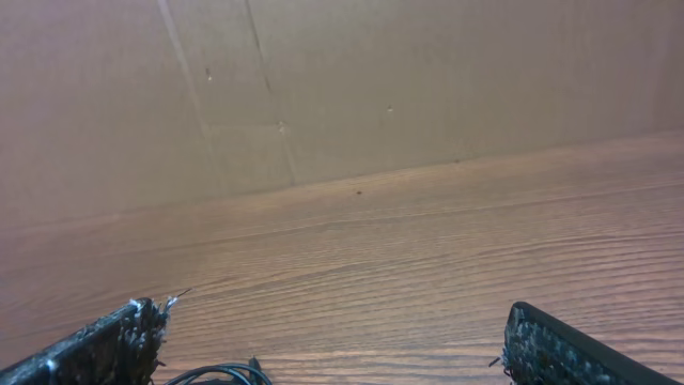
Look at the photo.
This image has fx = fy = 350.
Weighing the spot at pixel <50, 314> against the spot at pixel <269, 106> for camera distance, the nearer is the spot at pixel <50, 314>.
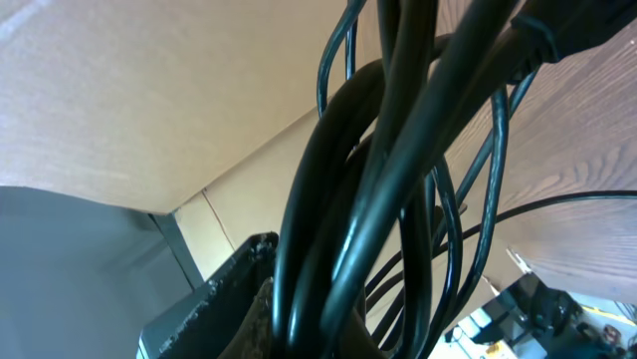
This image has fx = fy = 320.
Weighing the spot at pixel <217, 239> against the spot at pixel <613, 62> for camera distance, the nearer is the spot at pixel <613, 62>.
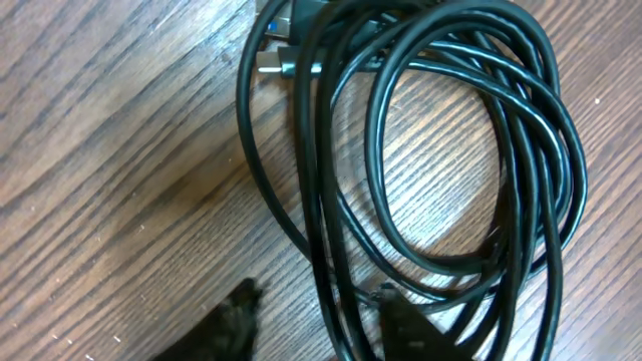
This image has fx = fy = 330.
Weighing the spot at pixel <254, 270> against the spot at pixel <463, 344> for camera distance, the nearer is the spot at pixel <254, 270>.
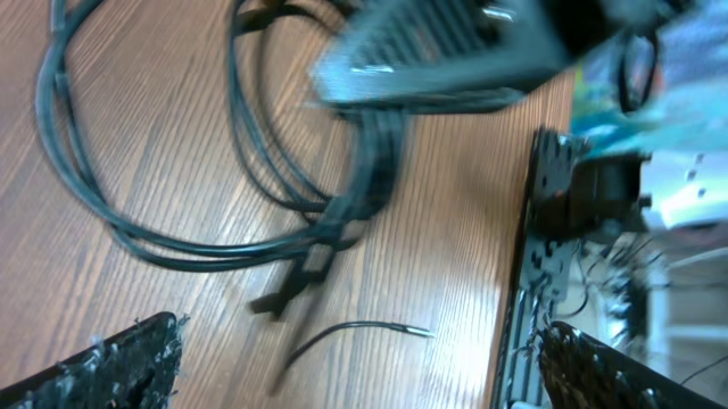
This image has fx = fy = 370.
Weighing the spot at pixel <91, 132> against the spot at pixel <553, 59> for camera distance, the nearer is the spot at pixel <553, 59>.
